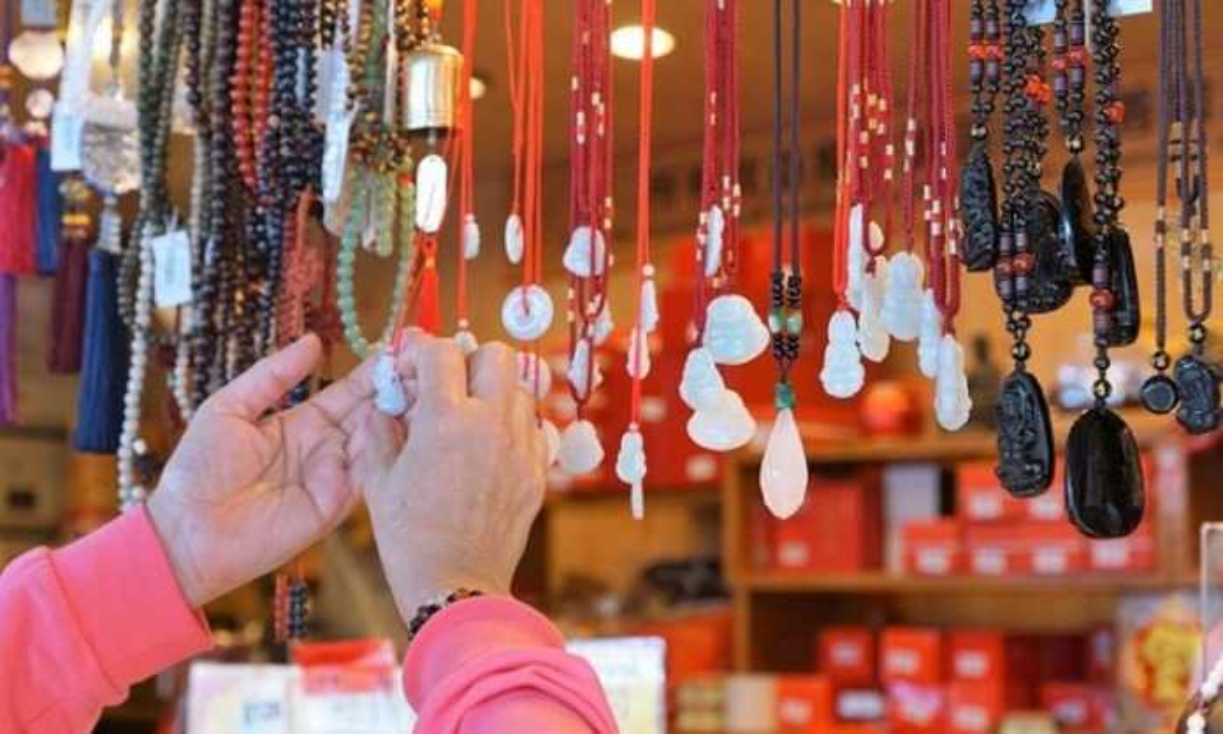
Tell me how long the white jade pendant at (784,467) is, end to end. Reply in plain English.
Looks like 46mm.
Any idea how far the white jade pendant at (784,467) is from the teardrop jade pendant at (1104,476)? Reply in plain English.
It's about 135mm.
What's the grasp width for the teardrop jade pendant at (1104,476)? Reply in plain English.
Just about 31mm.
